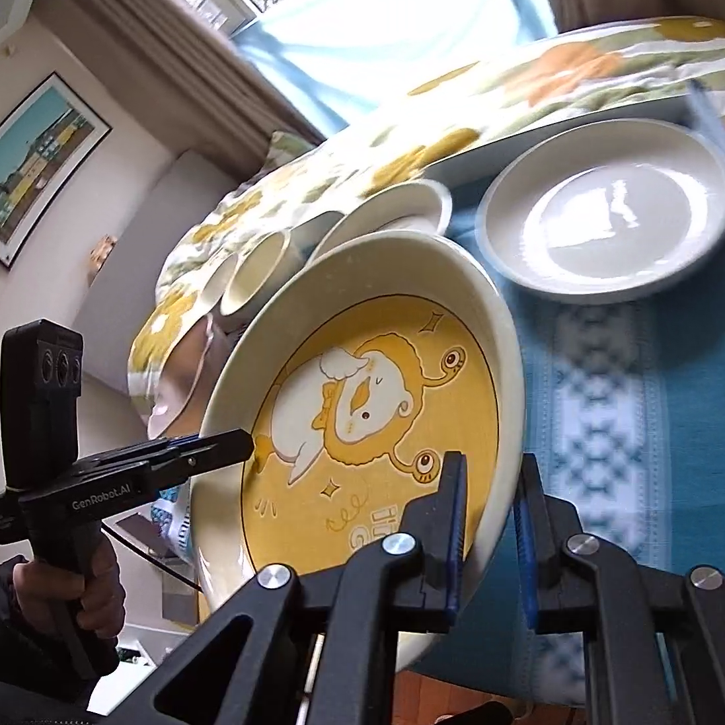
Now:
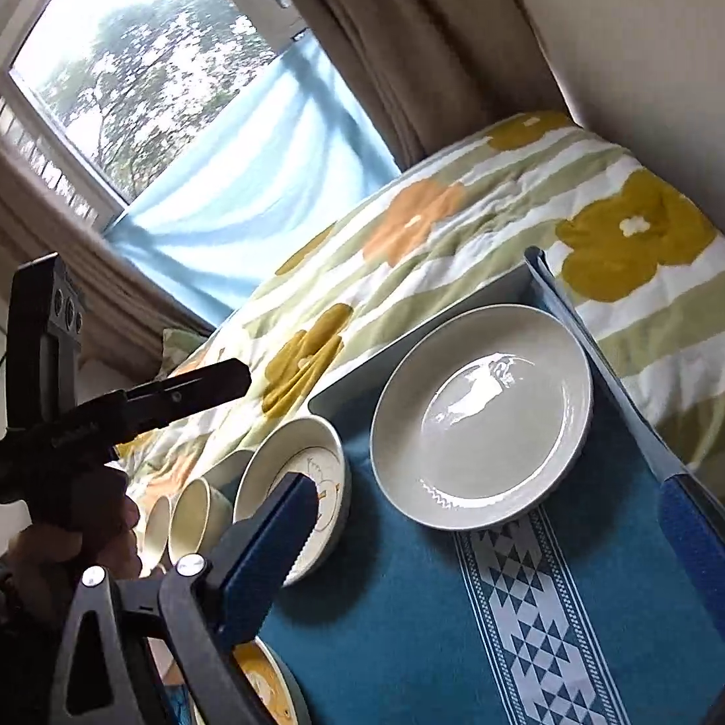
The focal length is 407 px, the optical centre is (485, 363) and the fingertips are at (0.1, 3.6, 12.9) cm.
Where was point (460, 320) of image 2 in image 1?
[604, 125]
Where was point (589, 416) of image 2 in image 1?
[722, 233]
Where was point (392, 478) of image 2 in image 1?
[495, 241]
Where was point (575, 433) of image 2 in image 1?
[704, 240]
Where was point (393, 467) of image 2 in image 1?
[500, 235]
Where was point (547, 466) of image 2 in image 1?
[663, 264]
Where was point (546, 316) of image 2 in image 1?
[695, 142]
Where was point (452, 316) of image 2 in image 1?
[597, 120]
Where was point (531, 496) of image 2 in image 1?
[639, 281]
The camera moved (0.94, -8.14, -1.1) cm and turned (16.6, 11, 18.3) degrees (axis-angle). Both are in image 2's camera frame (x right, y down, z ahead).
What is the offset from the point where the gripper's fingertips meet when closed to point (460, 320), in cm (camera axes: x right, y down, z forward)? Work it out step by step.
In image 1: (604, 125)
Lens distortion: too large to triangulate
Estimated depth ≈ 33.7 cm
Right of the camera = (x - centre x) * depth / focal length = (460 - 485) * 33.7 / 407 = -2.1 cm
Down from the camera = (y - centre y) * depth / focal length = (320 - 363) * 33.7 / 407 = -3.6 cm
Offset = (right, down, depth) - fingertips = (-2.1, -3.6, 33.7) - (0.1, 3.6, 12.9) = (-2.2, -7.2, 20.8) cm
Between the fingers? no
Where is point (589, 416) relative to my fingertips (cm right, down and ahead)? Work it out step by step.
In image 1: (722, 233)
Lens distortion: too large to triangulate
Estimated depth ≈ 23.6 cm
Right of the camera ≈ 6.2 cm
Down from the camera ≈ 3.1 cm
Offset = (right, down, depth) - fingertips = (6.2, 3.1, 23.6) - (0.1, 3.6, 12.9) = (6.1, -0.5, 10.7) cm
Between the fingers? no
